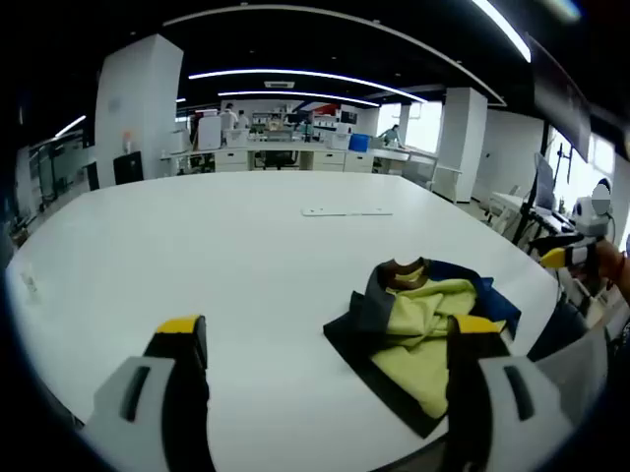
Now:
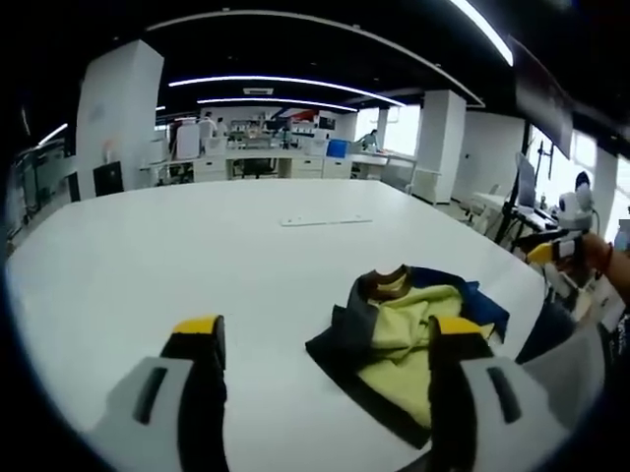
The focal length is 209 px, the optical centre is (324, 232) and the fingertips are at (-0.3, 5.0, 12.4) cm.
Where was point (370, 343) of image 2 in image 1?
[385, 329]
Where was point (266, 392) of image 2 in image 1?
[279, 373]
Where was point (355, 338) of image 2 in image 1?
[372, 324]
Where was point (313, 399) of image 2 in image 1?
[326, 382]
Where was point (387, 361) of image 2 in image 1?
[400, 347]
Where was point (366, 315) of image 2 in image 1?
[383, 302]
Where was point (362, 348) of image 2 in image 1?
[378, 334]
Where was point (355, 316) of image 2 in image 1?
[372, 303]
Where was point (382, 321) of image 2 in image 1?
[398, 308]
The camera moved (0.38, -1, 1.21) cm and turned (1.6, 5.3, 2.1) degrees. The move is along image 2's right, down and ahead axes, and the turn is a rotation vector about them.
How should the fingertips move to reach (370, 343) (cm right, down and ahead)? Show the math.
Same point in image 1: (385, 329)
Lens distortion: too large to triangulate
Estimated depth ≈ 20.3 cm
Right of the camera ≈ 5.1 cm
Down from the camera ≈ 12.4 cm
From the fingertips = (right, down, depth) - fingertips = (5.1, 12.4, 20.3) - (-0.3, 5.0, 12.4) = (5.4, 7.4, 7.9) cm
Would closing now pinch that exact spot? no
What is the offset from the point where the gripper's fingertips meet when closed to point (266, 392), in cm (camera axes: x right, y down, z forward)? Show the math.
Same point in image 1: (279, 373)
Lens distortion: too large to triangulate
Estimated depth ≈ 17.6 cm
Right of the camera ≈ -6.5 cm
Down from the camera ≈ 18.1 cm
From the fingertips = (right, down, depth) - fingertips = (-6.5, 18.1, 17.6) - (-0.3, 5.0, 12.4) = (-6.2, 13.1, 5.2) cm
Would closing now pinch that exact spot? no
